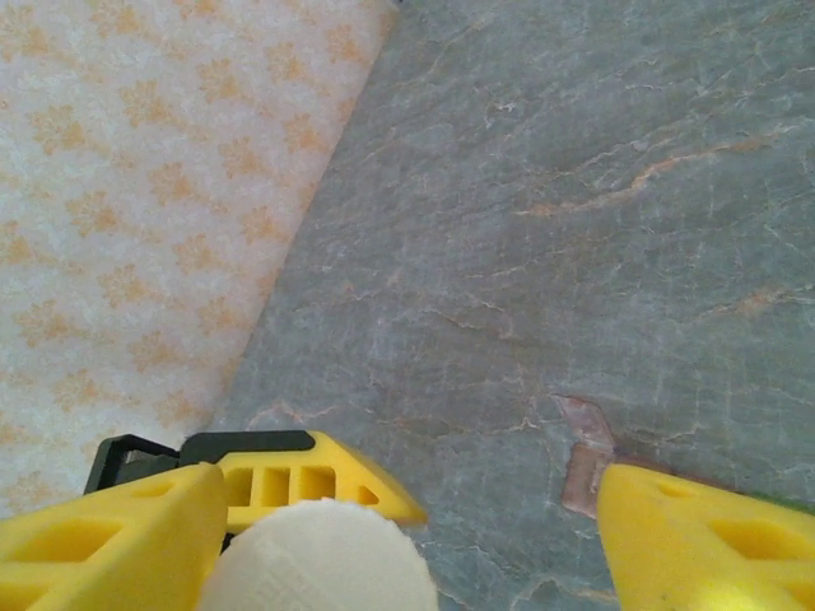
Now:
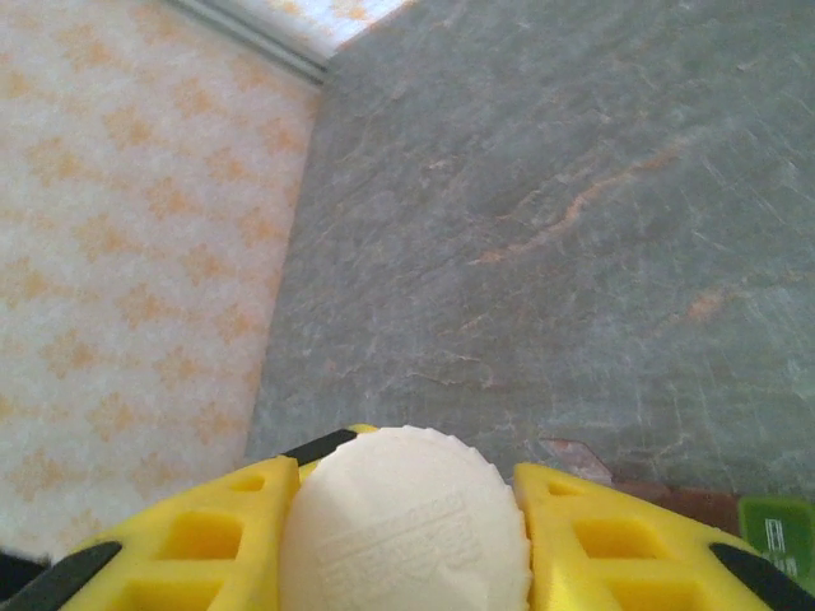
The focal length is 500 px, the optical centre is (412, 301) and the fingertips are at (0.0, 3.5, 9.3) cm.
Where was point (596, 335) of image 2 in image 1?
[632, 310]
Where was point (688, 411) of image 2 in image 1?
[709, 403]
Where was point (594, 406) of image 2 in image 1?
[611, 379]
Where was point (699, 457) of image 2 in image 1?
[708, 450]
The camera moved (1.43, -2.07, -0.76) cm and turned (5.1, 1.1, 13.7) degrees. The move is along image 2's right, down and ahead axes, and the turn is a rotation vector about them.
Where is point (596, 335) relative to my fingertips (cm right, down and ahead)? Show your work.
Match in image 1: (632, 310)
Lens distortion: small
Corrected for the turn = (632, 310) rotated by (-5.1, -1.1, -13.7) degrees = (622, 303)
Parallax in y = 303 - 335 = -32 px
Pixels from centre = 303 - 301 = 2 px
Depth = (focal length · move down - pixels from centre · move ahead) / parallax = (500 · (-2.07) - 2 · (-0.76)) / (-32) = (-1035 - (-1.52)) / (-32) = -1033.48 / (-32) = 32.3 cm
Right of the camera = (x - centre x) · depth / focal length = (596 - 412) · 32.3 / 500 = 11.9 cm
Down from the camera = (y - centre y) · depth / focal length = (335 - 301) · 32.3 / 500 = 2.2 cm
From the fingertips = (right, down, depth) - fingertips = (11.9, 2.2, 32.3) - (0.0, 3.5, 9.3) = (11.9, -1.3, 23.0) cm
If I closed now, would that point be between the fingertips? no
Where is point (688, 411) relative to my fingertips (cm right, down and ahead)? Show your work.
Match in image 1: (709, 403)
Lens distortion: small
Corrected for the turn = (709, 403) rotated by (-5.1, -1.1, -13.7) degrees = (722, 375)
Parallax in y = 375 - 411 = -36 px
Pixels from centre = 375 - 301 = 74 px
Depth = (focal length · move down - pixels from centre · move ahead) / parallax = (500 · (-2.07) - 74 · (-0.76)) / (-36) = (-1035 - (-56.24)) / (-36) = -978.76 / (-36) = 27.2 cm
Right of the camera ≈ 15.1 cm
Down from the camera ≈ 6.1 cm
From the fingertips = (right, down, depth) - fingertips = (15.1, 6.1, 27.2) - (0.0, 3.5, 9.3) = (15.1, 2.6, 17.9) cm
If I closed now, would that point be between the fingertips? no
